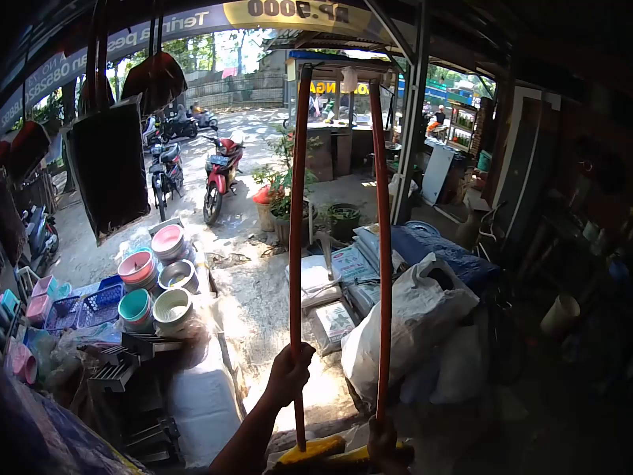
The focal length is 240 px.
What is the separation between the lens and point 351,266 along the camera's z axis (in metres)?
2.06

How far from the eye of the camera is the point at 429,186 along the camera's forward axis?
3427 mm

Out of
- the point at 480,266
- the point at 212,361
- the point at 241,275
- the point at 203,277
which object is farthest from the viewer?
the point at 241,275

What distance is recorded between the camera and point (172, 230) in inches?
56.82

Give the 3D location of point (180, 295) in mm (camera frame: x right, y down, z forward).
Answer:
(-752, 309, 1162)

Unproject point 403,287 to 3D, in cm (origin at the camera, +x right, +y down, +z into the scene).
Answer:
(42.2, 24.3, 112.5)

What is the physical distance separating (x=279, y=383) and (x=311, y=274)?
60.87 inches

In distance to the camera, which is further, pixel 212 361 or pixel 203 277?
pixel 203 277

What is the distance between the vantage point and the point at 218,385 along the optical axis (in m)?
0.97

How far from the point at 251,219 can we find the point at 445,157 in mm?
2824

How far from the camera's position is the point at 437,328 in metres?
0.96

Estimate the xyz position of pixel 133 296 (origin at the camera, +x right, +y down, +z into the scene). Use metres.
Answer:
(-1.066, 0.329, 1.085)

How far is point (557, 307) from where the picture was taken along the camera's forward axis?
4.093ft

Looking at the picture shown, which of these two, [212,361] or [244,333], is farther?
[244,333]

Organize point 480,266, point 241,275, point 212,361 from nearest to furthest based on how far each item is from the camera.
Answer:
point 212,361, point 480,266, point 241,275

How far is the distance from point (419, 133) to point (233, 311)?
202.0 centimetres

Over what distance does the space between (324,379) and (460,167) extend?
321.4cm

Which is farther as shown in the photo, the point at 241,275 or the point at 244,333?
the point at 241,275

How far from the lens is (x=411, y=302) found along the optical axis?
40.69 inches

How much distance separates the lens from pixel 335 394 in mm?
1291

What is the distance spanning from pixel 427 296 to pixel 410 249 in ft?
2.40

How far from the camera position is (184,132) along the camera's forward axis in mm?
7570

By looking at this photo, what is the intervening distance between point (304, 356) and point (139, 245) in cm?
157.5
